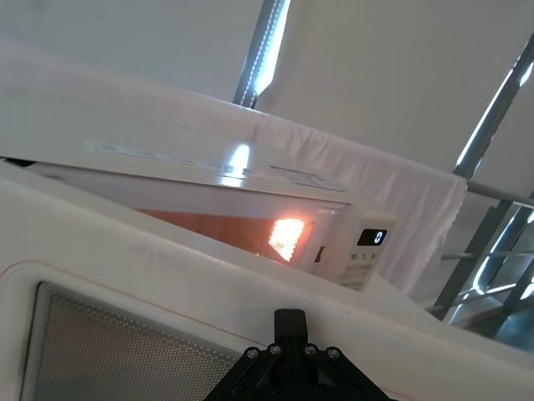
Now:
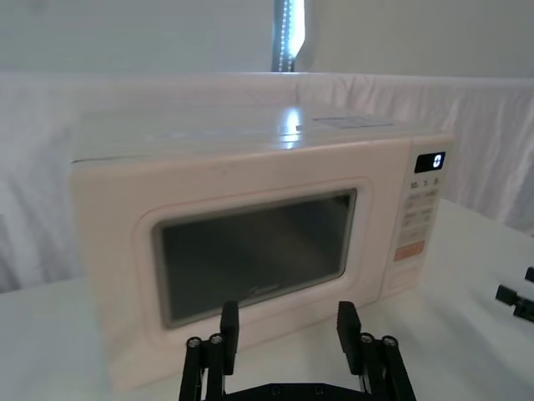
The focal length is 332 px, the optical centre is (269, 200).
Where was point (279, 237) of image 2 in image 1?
hidden
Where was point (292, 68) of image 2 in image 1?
[253, 105]
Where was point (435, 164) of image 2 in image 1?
[375, 240]
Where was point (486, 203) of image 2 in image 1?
[397, 273]
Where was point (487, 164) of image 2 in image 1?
[405, 239]
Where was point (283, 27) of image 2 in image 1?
[254, 64]
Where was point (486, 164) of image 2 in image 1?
[404, 238]
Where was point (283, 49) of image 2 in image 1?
[249, 84]
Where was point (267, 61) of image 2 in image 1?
[232, 90]
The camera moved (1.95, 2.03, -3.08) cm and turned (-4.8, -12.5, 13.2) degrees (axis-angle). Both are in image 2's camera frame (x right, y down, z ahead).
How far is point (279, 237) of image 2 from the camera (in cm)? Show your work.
In image 1: hidden, so can't triangulate
Estimated depth ≈ 35.5 cm
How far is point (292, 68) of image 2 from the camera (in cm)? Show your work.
In image 1: (253, 105)
Lens distortion: small
With the camera's turn undone = (253, 105) rotated by (4.8, 12.5, -13.2) degrees = (300, 72)
Disparity in x = 300 - 292 = 8 px, too small to triangulate
Estimated depth ≈ 86.7 cm
